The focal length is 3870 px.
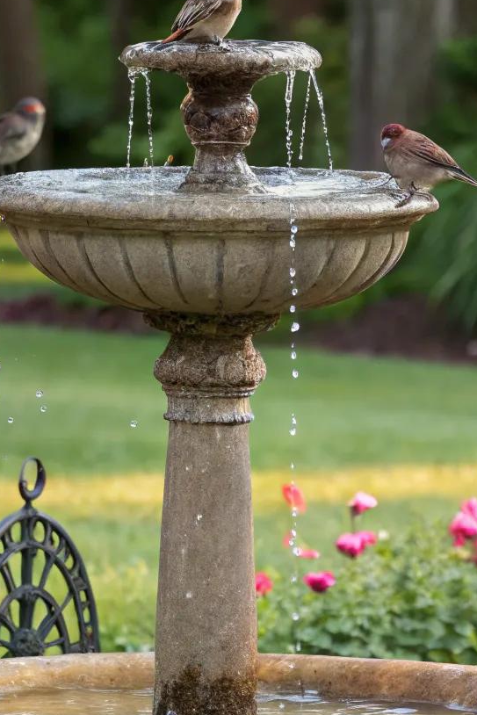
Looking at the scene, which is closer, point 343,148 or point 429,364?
point 429,364

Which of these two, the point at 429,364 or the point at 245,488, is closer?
the point at 245,488

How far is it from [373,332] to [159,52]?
26407mm

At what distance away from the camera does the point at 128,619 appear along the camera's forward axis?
48.4ft

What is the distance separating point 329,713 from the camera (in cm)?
1031

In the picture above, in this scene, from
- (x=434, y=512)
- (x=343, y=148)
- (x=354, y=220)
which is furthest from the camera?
(x=343, y=148)

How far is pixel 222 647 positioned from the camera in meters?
9.27

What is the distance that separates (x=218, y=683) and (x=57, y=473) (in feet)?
49.8

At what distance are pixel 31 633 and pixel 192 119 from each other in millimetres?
2726

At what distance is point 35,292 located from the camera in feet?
141

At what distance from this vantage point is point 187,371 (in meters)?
9.17

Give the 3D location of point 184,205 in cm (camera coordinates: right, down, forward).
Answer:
(-12, -32, 821)

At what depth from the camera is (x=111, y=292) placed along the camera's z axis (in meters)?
8.76

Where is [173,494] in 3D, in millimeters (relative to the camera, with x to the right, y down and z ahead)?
(-156, 330, 9300)

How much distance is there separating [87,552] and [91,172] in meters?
8.82

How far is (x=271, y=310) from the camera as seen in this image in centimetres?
898

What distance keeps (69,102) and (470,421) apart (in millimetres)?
45203

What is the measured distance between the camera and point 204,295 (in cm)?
859

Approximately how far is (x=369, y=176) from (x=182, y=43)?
154 cm

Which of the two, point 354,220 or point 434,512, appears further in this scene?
point 434,512

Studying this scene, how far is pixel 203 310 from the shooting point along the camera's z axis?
8.75 m

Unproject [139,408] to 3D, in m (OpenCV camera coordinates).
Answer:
(-0.75, 0.38, 29.35)

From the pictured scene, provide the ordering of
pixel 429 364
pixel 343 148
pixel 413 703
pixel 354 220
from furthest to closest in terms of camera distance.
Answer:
1. pixel 343 148
2. pixel 429 364
3. pixel 413 703
4. pixel 354 220
